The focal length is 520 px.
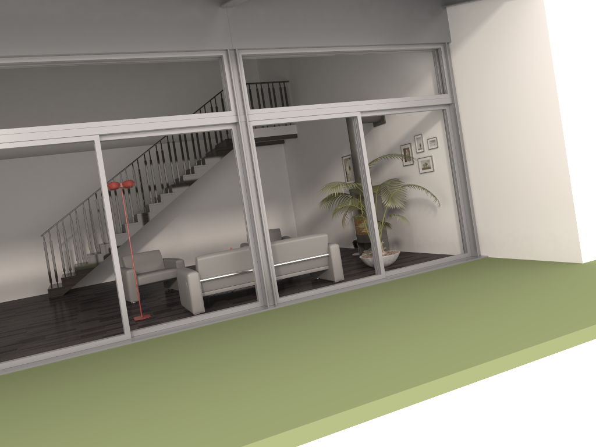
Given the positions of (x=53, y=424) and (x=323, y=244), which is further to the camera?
(x=323, y=244)

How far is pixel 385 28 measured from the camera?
22.5 ft

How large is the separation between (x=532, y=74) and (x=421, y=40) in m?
1.61

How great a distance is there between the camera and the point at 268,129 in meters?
12.3

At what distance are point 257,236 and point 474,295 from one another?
97.0 inches

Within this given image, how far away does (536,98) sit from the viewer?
6.11 metres

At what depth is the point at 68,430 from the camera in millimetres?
3264

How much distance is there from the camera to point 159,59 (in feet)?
19.1

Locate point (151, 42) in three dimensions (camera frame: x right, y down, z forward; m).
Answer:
(-1.61, -1.77, 5.68)

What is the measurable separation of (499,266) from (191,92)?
977cm

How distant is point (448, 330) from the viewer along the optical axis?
412cm

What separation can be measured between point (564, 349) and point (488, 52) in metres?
4.33

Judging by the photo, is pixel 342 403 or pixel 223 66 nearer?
pixel 342 403

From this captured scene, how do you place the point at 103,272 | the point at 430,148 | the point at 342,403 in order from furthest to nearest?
1. the point at 103,272
2. the point at 430,148
3. the point at 342,403

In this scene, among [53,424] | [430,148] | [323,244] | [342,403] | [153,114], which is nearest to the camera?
[342,403]

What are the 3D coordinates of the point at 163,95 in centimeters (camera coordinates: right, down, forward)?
(-350, -280, 1340)

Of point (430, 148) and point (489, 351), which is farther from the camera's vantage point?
point (430, 148)

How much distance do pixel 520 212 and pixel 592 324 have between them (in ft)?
9.94

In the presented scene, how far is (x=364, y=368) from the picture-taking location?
3558 mm

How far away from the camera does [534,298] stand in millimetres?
4678

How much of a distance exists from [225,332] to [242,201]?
163cm

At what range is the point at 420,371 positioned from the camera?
11.0ft

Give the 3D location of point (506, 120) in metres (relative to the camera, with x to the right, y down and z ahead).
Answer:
(2.66, -1.06, 6.58)
